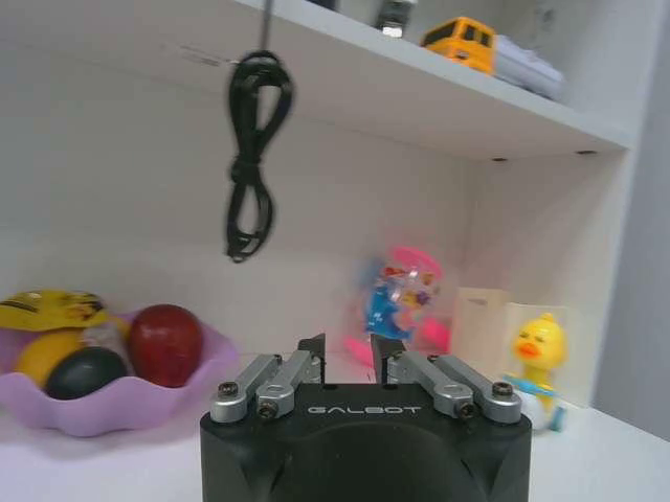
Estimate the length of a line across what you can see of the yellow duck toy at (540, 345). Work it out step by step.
True size: about 8.7 cm
Edges: (528, 380), (552, 315)
Size in pixels = sqrt((552 - 528)^2 + (380 - 315)^2) = 69 px
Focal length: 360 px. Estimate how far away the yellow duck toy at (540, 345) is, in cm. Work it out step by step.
Distance = focal length * true size / size in pixels = 360 * 8.7 / 69 = 45.4 cm
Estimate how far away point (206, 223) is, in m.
0.484
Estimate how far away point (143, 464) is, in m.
0.290
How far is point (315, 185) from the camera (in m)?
0.543
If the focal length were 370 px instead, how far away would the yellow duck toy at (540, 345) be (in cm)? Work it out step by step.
Distance = focal length * true size / size in pixels = 370 * 8.7 / 69 = 46.7 cm
